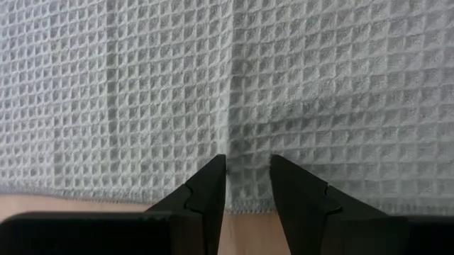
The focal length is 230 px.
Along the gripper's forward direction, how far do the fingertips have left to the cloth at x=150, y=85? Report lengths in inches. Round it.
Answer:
1 inch.
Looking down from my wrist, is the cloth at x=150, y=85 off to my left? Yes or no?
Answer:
Yes.
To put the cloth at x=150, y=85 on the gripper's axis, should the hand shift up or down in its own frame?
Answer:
Move the gripper up.
